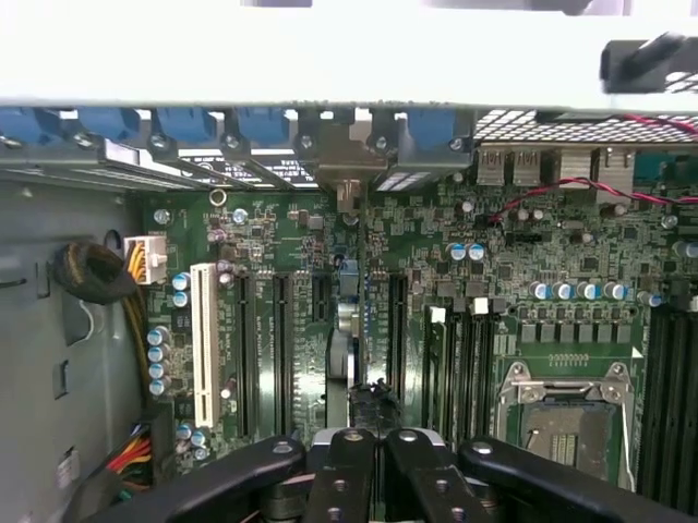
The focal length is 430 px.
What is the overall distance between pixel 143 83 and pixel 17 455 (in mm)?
151

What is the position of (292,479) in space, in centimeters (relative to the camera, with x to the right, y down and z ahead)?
(-1.2, 4.7, 9.3)

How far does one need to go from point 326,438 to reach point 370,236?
0.440 feet

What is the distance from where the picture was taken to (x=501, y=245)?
228 mm

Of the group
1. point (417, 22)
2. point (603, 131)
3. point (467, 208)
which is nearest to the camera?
point (417, 22)

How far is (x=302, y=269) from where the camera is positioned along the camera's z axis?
0.229m

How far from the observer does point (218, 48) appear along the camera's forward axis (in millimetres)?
75

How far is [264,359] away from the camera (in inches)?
9.19

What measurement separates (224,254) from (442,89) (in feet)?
0.570

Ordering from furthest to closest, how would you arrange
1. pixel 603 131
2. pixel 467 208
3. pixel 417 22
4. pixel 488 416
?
pixel 488 416
pixel 467 208
pixel 603 131
pixel 417 22

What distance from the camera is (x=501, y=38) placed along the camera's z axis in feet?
0.246

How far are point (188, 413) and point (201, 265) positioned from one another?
0.083 metres

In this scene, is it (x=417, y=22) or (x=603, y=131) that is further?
(x=603, y=131)

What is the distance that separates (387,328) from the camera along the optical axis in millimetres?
231

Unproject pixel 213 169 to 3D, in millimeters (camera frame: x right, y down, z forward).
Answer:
(-46, -33, 147)

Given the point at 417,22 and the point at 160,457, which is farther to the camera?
the point at 160,457

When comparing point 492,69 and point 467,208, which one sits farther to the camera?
point 467,208

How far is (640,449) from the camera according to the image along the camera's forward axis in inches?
9.44

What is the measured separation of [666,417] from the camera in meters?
0.234

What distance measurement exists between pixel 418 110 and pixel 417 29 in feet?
0.093

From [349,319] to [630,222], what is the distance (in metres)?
0.168

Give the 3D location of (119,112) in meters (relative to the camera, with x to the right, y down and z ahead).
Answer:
(-0.055, -0.037, 0.103)

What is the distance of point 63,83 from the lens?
0.075m
